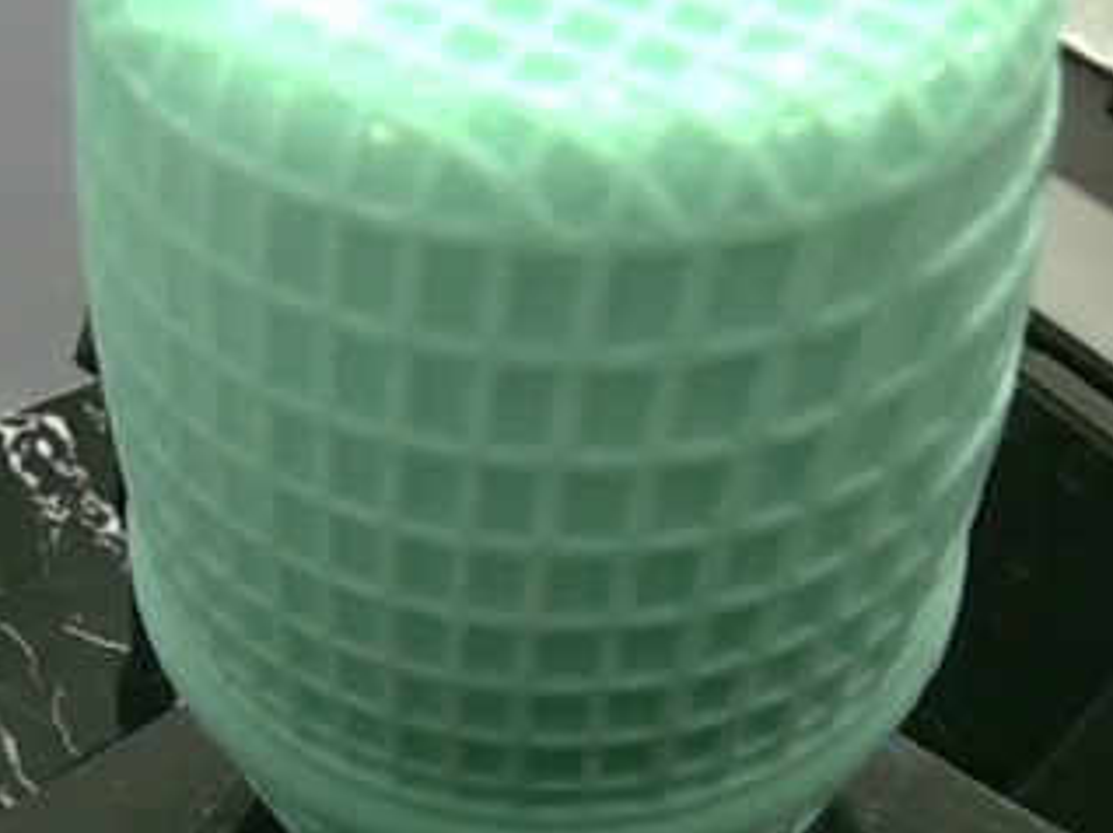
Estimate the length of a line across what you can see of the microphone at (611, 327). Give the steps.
Real size ≈ 4.2 cm
Endpoints: (96, 327), (1020, 327)
Size in the image = 1020 − 96 = 924 px
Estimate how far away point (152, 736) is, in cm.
10.0
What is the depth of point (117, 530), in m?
0.78
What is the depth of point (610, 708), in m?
0.06
